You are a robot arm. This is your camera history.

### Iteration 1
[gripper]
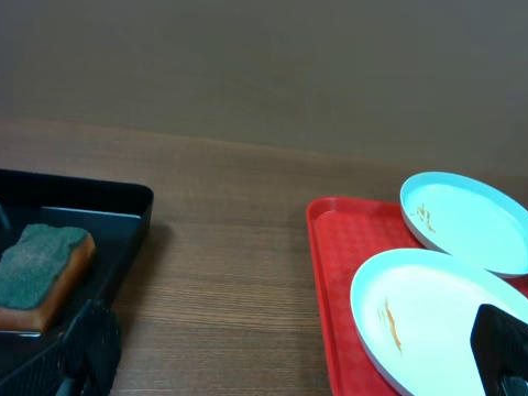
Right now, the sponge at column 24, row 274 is 0.255 m from the gripper tips.

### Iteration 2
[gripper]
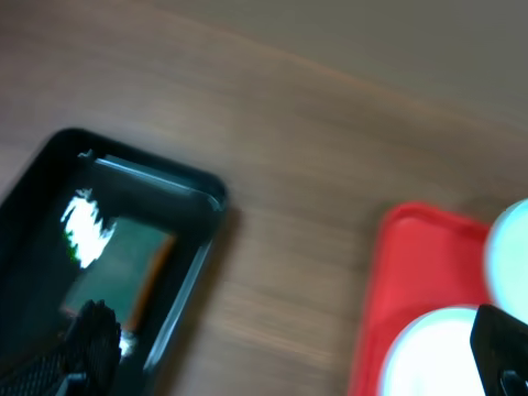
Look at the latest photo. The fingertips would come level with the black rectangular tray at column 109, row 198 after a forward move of 0.263 m.
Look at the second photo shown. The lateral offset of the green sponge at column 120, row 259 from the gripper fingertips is 0.153 m left.
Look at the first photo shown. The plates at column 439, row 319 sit 0.282 m from the gripper's fingertips.
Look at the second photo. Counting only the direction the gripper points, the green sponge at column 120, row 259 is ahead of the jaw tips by 0.189 m.
